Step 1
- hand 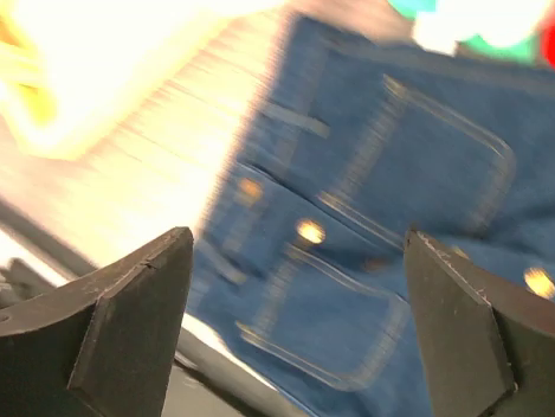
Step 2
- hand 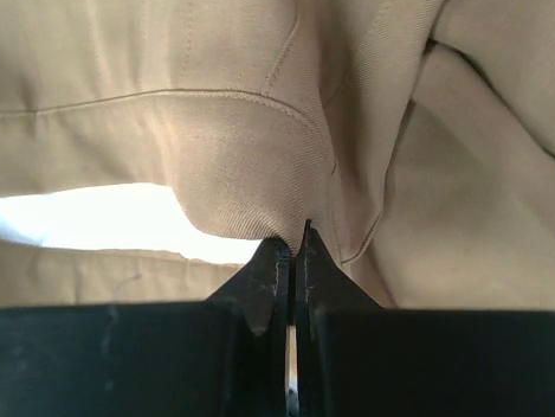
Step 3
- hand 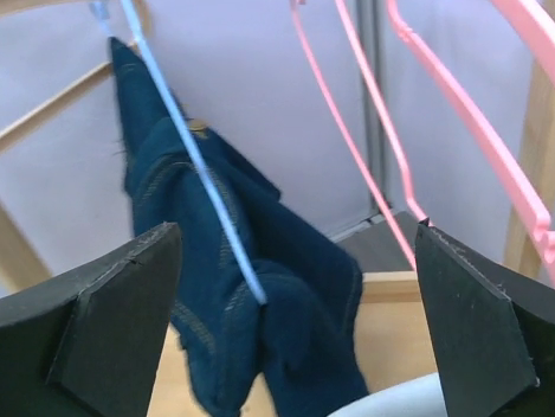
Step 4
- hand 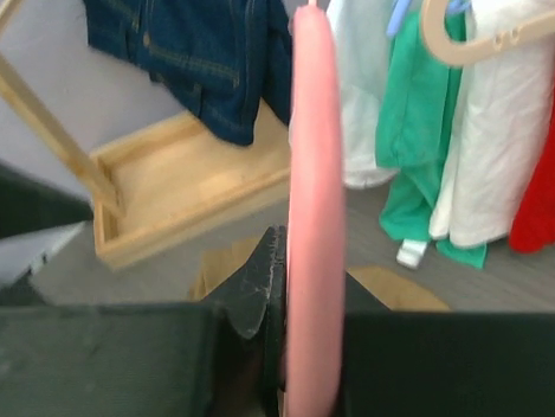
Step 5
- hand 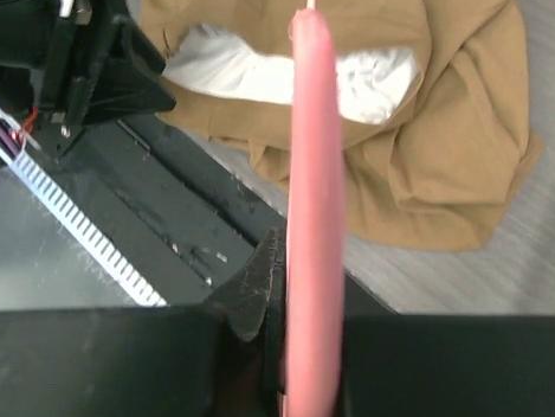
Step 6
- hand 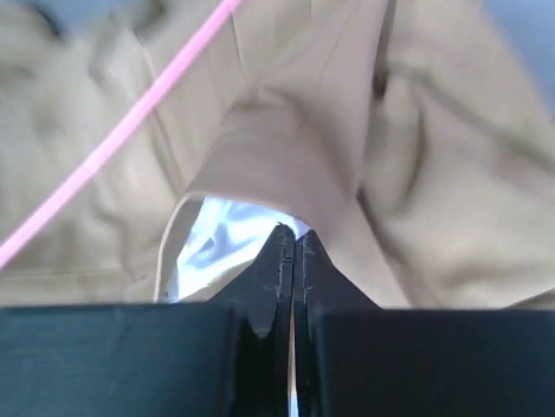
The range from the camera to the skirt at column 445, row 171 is 22.8 cm.
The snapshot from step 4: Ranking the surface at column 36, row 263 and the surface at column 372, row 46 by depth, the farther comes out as the surface at column 36, row 263.
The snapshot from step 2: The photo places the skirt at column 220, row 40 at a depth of 15.2 cm.
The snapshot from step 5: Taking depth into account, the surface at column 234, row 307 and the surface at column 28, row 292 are 54.3 cm apart.
